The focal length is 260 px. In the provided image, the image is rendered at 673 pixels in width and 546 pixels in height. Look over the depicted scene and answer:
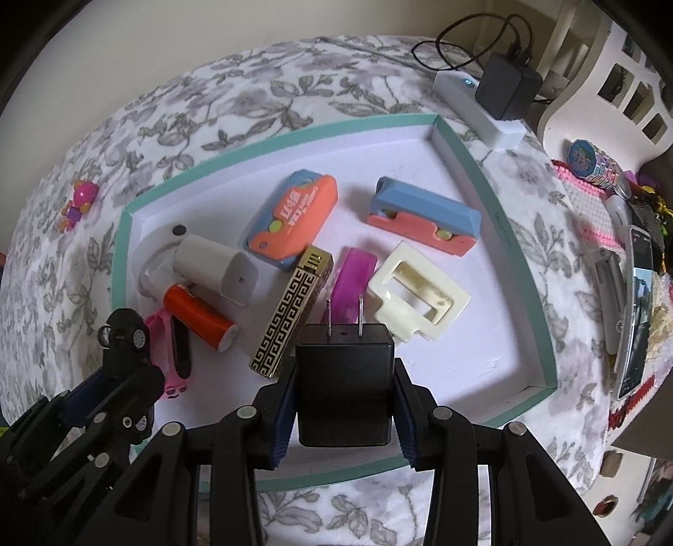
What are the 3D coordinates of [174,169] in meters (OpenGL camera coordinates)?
(-0.174, 0.132, -0.204)

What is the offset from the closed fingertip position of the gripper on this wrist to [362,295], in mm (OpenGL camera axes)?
(12, 37, -26)

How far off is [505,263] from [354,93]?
0.230m

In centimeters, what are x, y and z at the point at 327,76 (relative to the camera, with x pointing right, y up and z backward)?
(-1.7, 26.5, -22.7)

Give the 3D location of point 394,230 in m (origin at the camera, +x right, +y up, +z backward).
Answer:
(0.036, 0.044, -0.168)

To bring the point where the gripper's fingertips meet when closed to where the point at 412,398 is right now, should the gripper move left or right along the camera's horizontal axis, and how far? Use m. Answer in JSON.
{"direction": "right", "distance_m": 0.025}

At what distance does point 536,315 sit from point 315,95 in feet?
0.957

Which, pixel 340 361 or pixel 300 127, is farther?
pixel 300 127

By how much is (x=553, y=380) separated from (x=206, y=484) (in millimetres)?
245

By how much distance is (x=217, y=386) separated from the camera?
0.508ft

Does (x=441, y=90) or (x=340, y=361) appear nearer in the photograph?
(x=340, y=361)

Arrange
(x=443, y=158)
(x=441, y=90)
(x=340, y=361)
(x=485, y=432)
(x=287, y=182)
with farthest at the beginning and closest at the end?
1. (x=441, y=90)
2. (x=443, y=158)
3. (x=287, y=182)
4. (x=340, y=361)
5. (x=485, y=432)

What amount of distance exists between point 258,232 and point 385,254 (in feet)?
0.278

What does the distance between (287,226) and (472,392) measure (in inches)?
6.39

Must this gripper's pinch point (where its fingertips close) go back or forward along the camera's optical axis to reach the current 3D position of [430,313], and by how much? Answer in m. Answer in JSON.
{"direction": "forward", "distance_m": 0.028}

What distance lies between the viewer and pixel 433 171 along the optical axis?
187 millimetres

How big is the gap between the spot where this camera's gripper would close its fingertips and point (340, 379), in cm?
3.4

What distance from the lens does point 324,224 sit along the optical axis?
0.585 feet

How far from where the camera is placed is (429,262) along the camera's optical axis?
0.136 m

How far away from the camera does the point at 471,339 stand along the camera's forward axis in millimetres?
157

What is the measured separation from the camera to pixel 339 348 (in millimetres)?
94

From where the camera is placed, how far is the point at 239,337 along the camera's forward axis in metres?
0.162

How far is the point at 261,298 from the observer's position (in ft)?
0.550

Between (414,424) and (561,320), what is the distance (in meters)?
0.181

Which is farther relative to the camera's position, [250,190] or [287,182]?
[250,190]

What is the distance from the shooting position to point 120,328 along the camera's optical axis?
100mm

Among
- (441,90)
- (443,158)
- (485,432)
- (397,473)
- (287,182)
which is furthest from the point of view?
(441,90)
